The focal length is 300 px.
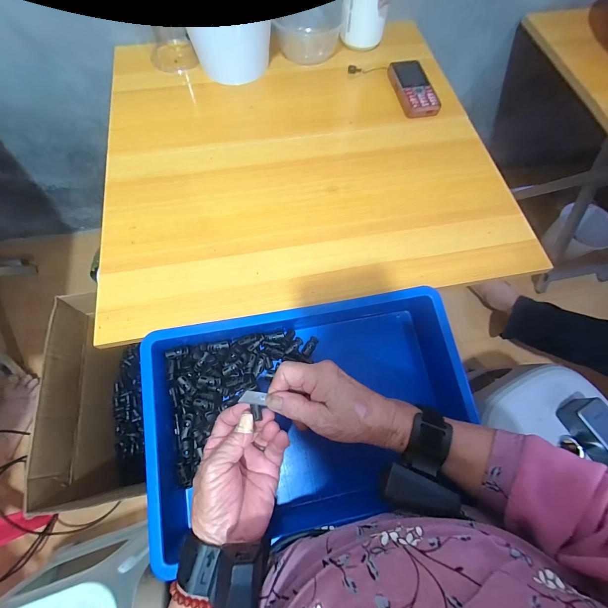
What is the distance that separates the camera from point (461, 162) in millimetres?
488

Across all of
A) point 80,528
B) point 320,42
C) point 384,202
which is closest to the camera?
point 384,202

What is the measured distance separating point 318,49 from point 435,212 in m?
0.406

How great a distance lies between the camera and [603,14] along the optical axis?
706mm

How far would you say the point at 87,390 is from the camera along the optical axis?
648 millimetres

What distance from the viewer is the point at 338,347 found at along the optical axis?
42.5 cm

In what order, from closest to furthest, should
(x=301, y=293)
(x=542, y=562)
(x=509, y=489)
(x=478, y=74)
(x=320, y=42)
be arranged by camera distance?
(x=542, y=562)
(x=509, y=489)
(x=301, y=293)
(x=320, y=42)
(x=478, y=74)

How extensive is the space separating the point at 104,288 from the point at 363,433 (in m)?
0.357

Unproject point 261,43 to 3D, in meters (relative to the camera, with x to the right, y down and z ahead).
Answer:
(-0.075, -0.455, 0.527)

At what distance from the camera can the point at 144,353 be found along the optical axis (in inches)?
13.55

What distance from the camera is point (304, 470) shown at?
0.381 metres

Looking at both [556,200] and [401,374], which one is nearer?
[401,374]

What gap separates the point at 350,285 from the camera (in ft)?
1.297

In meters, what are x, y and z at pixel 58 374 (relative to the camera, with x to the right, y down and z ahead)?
(-0.463, 0.133, 0.569)

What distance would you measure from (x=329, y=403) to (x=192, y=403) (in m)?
0.177

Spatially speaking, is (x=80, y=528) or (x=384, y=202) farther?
(x=80, y=528)

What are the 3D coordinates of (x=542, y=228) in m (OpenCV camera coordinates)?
(0.939, -0.295, 1.188)

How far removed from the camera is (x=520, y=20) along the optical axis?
2.233 ft

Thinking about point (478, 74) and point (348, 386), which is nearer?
point (348, 386)

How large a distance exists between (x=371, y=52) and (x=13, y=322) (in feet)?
3.836

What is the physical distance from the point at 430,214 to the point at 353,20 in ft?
1.331

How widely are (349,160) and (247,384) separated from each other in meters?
0.374

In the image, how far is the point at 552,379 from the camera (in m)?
0.563
